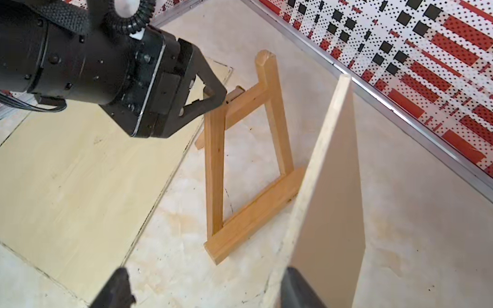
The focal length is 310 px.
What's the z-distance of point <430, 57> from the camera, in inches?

That's 22 inches.

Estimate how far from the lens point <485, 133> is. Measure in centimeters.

Looks like 60 centimeters.

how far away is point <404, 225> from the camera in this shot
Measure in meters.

Estimated at 0.54 meters.

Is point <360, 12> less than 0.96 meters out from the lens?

Yes

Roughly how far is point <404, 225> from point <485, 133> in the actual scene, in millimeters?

Approximately 216 millimeters.

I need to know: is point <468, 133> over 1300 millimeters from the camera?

No

